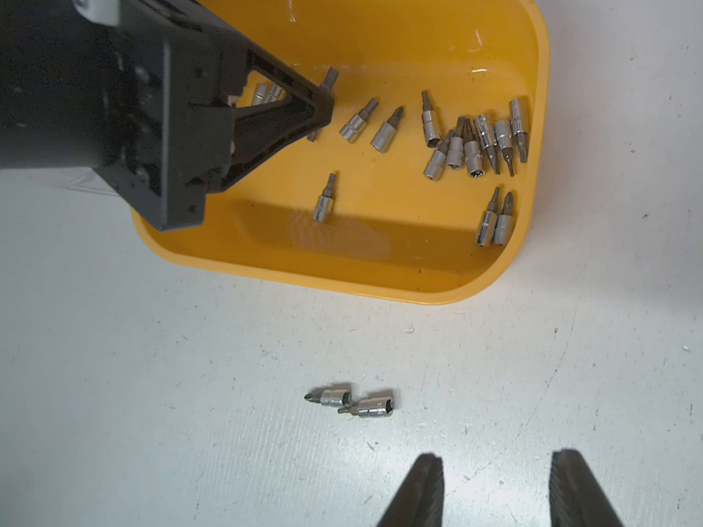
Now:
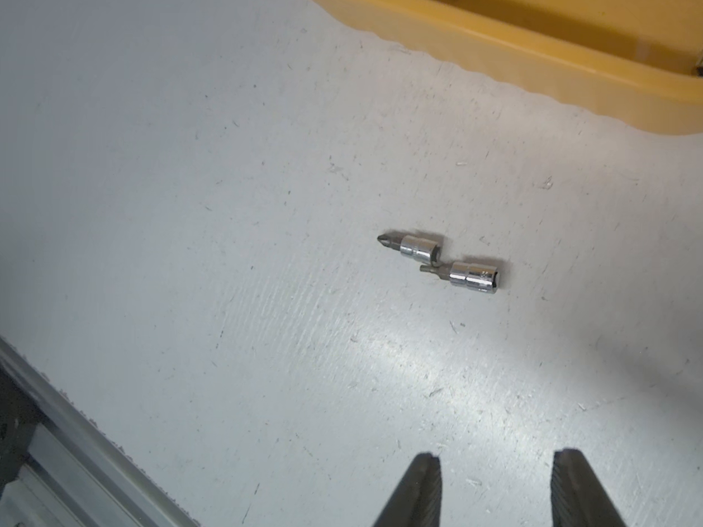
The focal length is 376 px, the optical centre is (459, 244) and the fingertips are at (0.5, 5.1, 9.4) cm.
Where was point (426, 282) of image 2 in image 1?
[345, 419]
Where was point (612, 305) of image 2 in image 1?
[468, 400]
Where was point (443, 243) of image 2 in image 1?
[351, 388]
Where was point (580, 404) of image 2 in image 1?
[465, 475]
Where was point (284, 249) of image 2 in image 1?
[237, 423]
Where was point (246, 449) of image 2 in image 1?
out of view
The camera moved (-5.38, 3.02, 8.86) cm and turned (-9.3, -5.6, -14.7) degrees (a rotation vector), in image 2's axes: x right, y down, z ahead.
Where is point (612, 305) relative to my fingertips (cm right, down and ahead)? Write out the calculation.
In image 1: (468, 400)
Lens distortion: small
Without the rotation = (468, 400) rotated by (9.3, 5.6, 14.7) degrees = (473, 335)
Parallax in x = 473 - 612 = -139 px
Pixels from centre = 473 - 459 = 14 px
Depth = (focal length * move right - pixels from centre * move ahead) / parallax = (376 * (-5.38) - 14 * 8.86) / (-139) = (-2022.88 - 124.04) / (-139) = -2146.92 / (-139) = 15.4 cm
Right of the camera ~ 6.2 cm
Down from the camera ~ 2.3 cm
Offset = (right, down, depth) - fingertips = (6.2, 2.3, 15.4) - (0.5, 5.1, 9.4) = (5.7, -2.8, 6.0) cm
Between the fingers? no
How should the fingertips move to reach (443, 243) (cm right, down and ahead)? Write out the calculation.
In image 1: (351, 388)
Lens distortion: small
Without the rotation = (351, 388) rotated by (9.3, 5.6, 14.7) degrees = (370, 294)
Parallax in x = 370 - 443 = -73 px
Pixels from centre = 370 - 459 = -89 px
Depth = (focal length * move right - pixels from centre * move ahead) / parallax = (376 * (-5.38) - (-89) * 8.86) / (-73) = (-2022.88 - (-788.54)) / (-73) = -1234.34 / (-73) = 16.9 cm
Right of the camera = (x - centre x) * depth / focal length = (443 - 459) * 16.9 / 376 = -0.7 cm
Down from the camera = (y - centre y) * depth / focal length = (243 - 244) * 16.9 / 376 = 0.0 cm
Offset = (right, down, depth) - fingertips = (-0.7, 0.0, 16.9) - (0.5, 5.1, 9.4) = (-1.2, -5.1, 7.5) cm
Between the fingers? no
